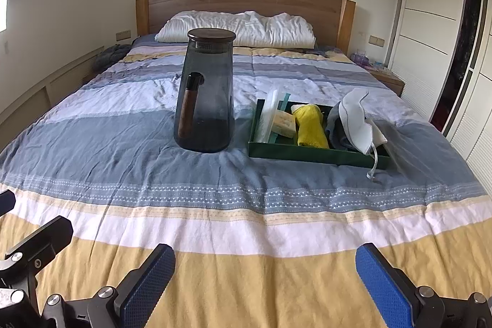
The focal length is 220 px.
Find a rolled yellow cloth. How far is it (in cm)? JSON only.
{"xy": [310, 127], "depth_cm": 46.3}
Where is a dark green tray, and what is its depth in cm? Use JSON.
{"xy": [312, 153], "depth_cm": 42.4}
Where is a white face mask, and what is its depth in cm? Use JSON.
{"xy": [357, 123], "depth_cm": 43.6}
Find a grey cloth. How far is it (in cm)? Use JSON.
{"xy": [335, 127], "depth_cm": 46.9}
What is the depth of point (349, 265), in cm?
28.4
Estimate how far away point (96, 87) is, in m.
0.757
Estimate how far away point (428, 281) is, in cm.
26.2
